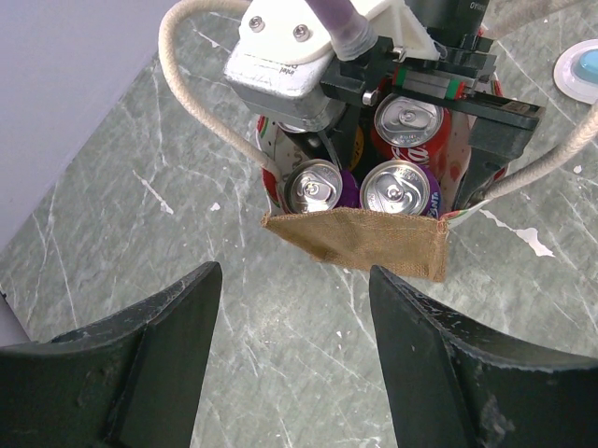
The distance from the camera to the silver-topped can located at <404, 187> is 28 centimetres.
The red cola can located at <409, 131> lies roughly 19 centimetres from the fingertips.
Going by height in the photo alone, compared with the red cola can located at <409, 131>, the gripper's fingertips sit lower.
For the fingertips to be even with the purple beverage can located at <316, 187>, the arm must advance 14 centimetres.
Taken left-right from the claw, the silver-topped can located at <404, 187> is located 8 centimetres right.
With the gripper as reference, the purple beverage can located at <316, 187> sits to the right.
